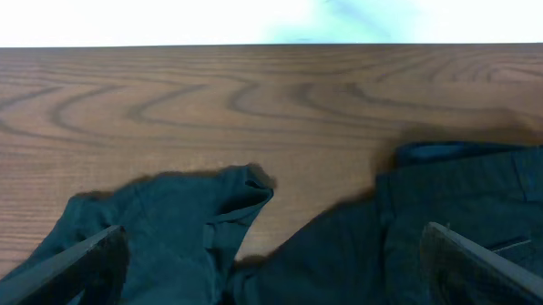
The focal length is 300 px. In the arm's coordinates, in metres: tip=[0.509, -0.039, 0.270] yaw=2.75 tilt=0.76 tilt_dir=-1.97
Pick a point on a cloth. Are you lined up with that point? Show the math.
Cloth: pixel (186, 215)
Spot straight below the gripper: (269, 243)
Gap right in the image ≈ -0.102 m
Gap up in the image ≈ 0.032 m
Image right, in the arm's axes = (cos(yaw), sin(yaw)) = (cos(2.75), sin(2.75)) = (-0.924, 0.382)
Image up, in the arm's axes = (-sin(yaw), cos(yaw)) = (-0.382, -0.924)
Move = gap right × image right + gap up × image up = -0.102 × (-0.924, 0.382) + 0.032 × (-0.382, -0.924) = (0.082, -0.069) m
New position = tip + move = (0.509, -0.039) + (0.082, -0.069) = (0.591, -0.108) m
Length of the move = √(0.082² + (-0.069)²) = 0.107 m
Lined up (within 0.02 m)? 0.107 ≥ 0.02, so no
